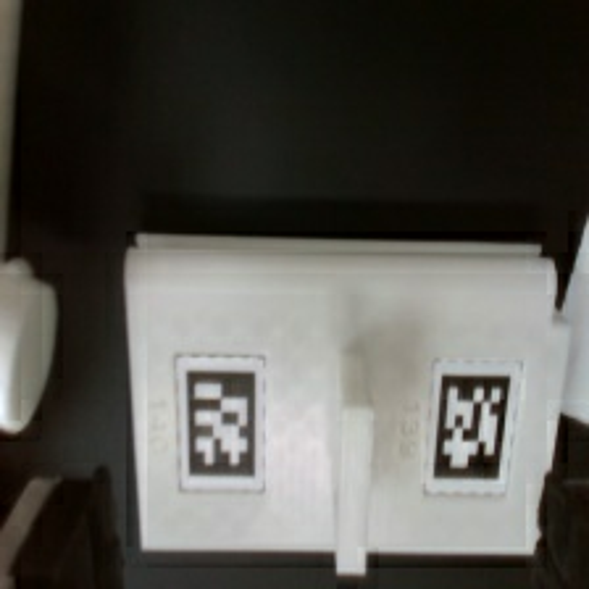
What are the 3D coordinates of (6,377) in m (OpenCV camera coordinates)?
(-0.064, 0.011, 0.091)

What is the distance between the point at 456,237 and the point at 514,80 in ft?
0.096

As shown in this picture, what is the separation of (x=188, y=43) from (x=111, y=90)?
0.077 feet

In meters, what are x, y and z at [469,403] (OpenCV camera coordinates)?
(0.050, 0.019, 0.122)

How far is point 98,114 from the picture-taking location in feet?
0.394

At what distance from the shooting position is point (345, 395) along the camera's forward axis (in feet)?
0.351

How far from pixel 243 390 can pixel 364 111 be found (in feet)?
0.188

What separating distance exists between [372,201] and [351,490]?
48mm

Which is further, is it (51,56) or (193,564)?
(193,564)

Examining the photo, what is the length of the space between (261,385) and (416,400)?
1.78 inches

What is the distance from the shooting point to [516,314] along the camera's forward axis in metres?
0.117

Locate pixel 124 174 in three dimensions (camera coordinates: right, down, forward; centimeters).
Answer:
(-5.1, -1.9, 12.3)

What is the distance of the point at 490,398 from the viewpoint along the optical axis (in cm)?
12.1

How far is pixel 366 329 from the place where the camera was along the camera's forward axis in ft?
0.386

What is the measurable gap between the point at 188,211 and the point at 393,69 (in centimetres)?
6.4

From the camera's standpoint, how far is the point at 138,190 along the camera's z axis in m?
0.124

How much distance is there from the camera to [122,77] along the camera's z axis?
11.8 centimetres

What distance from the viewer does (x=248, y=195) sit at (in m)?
0.125

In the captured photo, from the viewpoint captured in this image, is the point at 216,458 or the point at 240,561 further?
the point at 240,561

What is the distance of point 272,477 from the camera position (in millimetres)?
126
